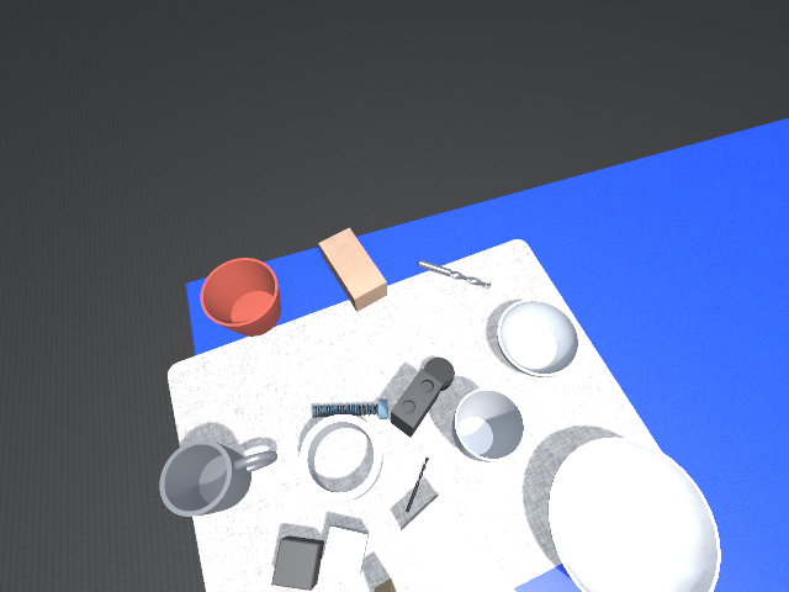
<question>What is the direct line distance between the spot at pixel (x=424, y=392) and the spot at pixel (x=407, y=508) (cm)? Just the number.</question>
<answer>14.2</answer>
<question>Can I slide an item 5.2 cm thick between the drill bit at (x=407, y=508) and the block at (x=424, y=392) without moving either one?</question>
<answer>No</answer>
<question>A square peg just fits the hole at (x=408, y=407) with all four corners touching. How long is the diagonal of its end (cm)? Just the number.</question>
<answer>1.5</answer>
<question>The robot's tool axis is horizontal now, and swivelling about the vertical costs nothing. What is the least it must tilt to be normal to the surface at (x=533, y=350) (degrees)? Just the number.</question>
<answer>90</answer>
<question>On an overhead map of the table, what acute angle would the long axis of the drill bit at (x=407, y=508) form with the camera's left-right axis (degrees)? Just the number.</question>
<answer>66</answer>
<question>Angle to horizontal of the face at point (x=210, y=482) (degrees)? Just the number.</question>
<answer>0</answer>
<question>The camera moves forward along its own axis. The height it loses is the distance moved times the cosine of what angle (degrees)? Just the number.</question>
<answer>26</answer>
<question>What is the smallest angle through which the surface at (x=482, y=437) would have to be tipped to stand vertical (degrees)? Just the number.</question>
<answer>90</answer>
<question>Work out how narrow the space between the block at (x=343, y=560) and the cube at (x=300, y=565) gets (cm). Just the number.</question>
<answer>0.6</answer>
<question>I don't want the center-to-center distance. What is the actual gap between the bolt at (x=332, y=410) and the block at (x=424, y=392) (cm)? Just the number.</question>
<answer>0.6</answer>
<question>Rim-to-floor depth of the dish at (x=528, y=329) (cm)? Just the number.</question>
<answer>3.3</answer>
